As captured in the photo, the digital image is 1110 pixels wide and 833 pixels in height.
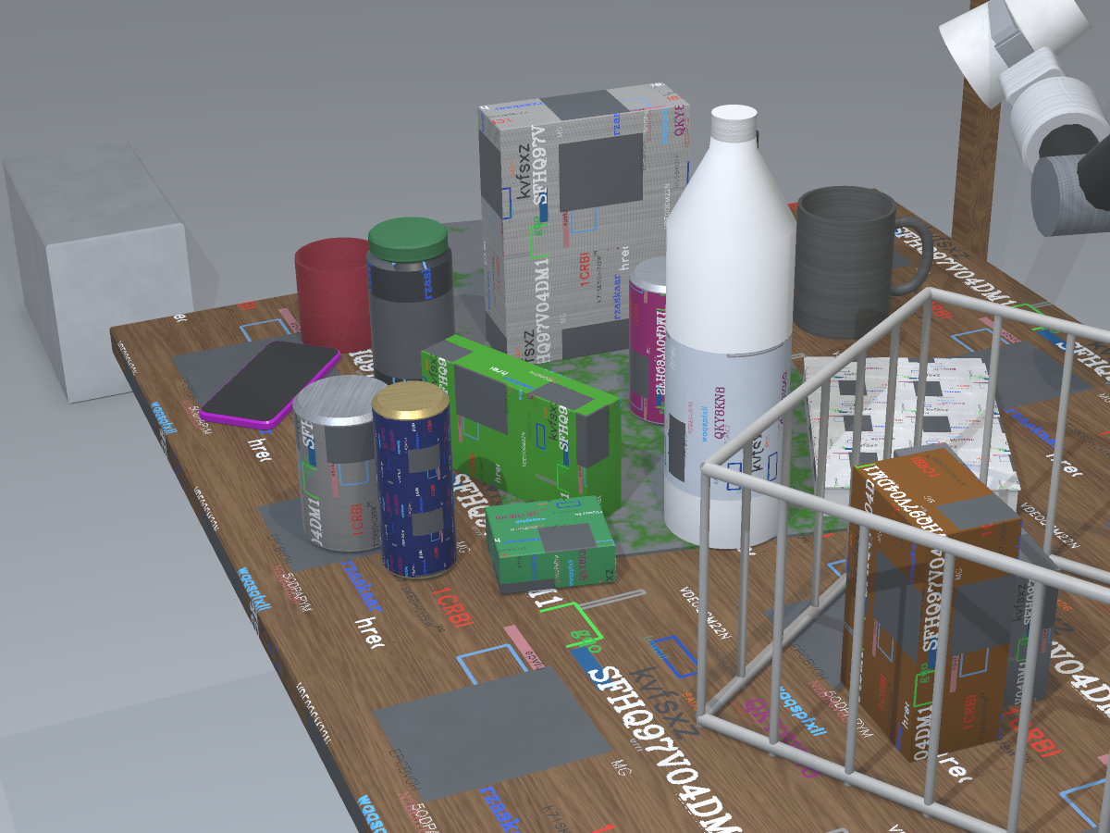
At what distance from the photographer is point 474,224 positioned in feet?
6.497

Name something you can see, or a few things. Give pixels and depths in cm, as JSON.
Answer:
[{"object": "cup", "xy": [1033, 22], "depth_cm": 171.6}, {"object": "mug", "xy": [334, 293], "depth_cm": 171.2}]

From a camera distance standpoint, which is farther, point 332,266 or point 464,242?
point 464,242

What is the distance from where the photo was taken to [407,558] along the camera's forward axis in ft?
4.613

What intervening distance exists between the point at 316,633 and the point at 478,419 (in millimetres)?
230

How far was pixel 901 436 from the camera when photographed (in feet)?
5.034

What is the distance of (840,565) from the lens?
4.680 ft

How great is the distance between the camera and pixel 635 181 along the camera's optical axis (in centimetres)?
166.1

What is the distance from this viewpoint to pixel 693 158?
4.358 meters

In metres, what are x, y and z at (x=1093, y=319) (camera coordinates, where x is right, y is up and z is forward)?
(0.963, 0.173, 3.616)

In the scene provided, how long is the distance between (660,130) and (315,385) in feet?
1.278

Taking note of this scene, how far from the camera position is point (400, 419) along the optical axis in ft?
4.444

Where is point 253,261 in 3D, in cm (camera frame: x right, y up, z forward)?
(-58.2, 30.0, 391.3)

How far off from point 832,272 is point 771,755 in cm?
59.3

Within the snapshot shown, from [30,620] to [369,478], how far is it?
1.542 meters

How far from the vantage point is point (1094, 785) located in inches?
47.48

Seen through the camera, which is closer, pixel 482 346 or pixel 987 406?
pixel 987 406

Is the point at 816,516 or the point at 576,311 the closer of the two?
the point at 816,516
